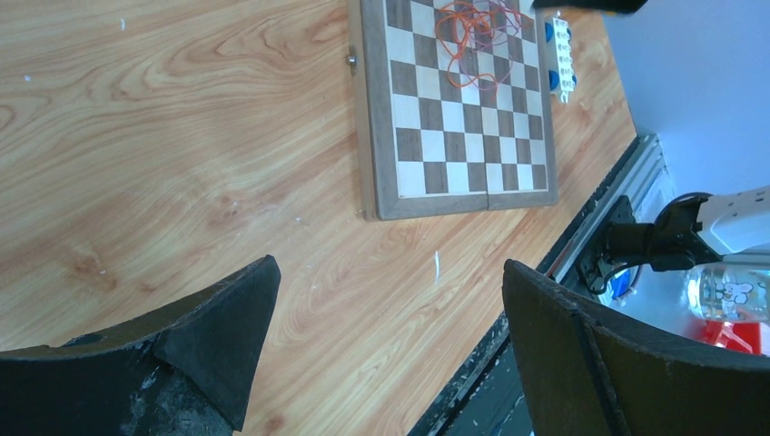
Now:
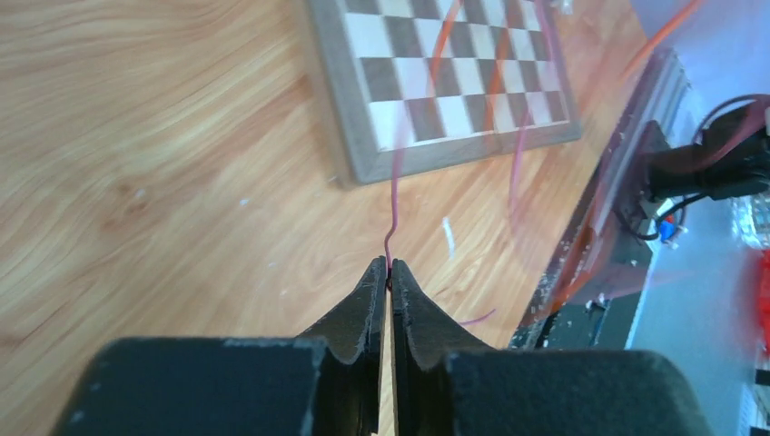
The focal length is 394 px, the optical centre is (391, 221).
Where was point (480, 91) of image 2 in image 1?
[481, 160]
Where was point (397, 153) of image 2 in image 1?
[410, 201]
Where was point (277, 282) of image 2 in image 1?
[310, 279]
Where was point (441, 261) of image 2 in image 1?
[428, 283]
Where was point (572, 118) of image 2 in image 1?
[551, 188]
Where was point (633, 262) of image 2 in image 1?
hidden
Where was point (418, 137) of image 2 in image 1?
[428, 190]
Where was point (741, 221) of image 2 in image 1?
[689, 291]
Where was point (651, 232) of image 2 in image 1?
[601, 287]
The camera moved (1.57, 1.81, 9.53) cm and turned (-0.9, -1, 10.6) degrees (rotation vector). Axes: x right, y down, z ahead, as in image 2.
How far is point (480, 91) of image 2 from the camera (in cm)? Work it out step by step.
Same point in image 1: (481, 160)
Lens distortion: small
With the camera's turn undone = (481, 160) rotated by (0.9, 1, -10.6) degrees = (475, 137)
Shift in y = 137 - 91 = 46 px
Pixels from centre = 137 - 221 = -84 px
Depth = (focal length × move down - pixels from centre × move ahead) / shift = (394 × 1.81 - (-84) × 9.53) / 46 = (713.14 - (-800.52)) / 46 = 1513.66 / 46 = 32.9 cm
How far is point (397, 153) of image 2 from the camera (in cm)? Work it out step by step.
Same point in image 1: (410, 201)
Lens distortion: small
With the camera's turn undone = (410, 201) rotated by (0.9, 1, -10.6) degrees = (412, 191)
Shift in y = 191 - 153 = 38 px
Pixels from centre = 191 - 221 = -30 px
Depth = (focal length × move down - pixels from centre × move ahead) / shift = (394 × 1.81 - (-30) × 9.53) / 38 = (713.14 - (-285.9)) / 38 = 999.04 / 38 = 26.3 cm
